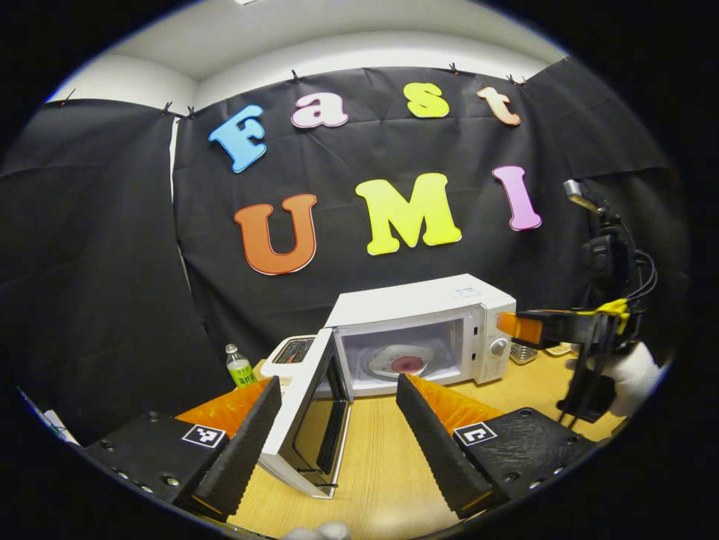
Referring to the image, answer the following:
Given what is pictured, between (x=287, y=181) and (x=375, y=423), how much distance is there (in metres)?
0.835

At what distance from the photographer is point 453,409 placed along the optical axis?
0.092 metres

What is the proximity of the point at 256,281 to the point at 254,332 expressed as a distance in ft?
0.712

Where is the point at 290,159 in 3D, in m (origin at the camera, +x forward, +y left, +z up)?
(0.737, 0.238, 0.445)

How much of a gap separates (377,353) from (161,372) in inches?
29.14

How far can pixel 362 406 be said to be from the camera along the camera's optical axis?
1.515 feet

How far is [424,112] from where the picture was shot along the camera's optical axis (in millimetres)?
721

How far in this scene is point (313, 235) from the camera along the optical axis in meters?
0.765

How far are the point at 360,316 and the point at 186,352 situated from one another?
0.681m

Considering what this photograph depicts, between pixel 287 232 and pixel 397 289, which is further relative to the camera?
pixel 287 232

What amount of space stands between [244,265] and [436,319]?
64.1 cm

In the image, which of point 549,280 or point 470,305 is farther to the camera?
point 549,280

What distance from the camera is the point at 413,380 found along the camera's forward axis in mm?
132

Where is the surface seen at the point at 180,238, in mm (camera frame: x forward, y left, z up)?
(702, 664, 139)

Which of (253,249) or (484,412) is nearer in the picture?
(484,412)

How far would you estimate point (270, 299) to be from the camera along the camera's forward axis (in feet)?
2.510

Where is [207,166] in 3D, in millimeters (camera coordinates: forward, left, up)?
(706, 579, 458)

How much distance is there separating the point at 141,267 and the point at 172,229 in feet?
0.671

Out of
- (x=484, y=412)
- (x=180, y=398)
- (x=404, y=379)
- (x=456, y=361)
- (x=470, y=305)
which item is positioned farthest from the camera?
(x=180, y=398)

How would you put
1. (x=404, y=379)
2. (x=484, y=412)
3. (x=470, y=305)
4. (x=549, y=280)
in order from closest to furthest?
(x=484, y=412), (x=404, y=379), (x=470, y=305), (x=549, y=280)

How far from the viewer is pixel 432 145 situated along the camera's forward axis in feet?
2.445

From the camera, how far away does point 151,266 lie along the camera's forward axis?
22.80 inches

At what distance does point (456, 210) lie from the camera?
2.519ft
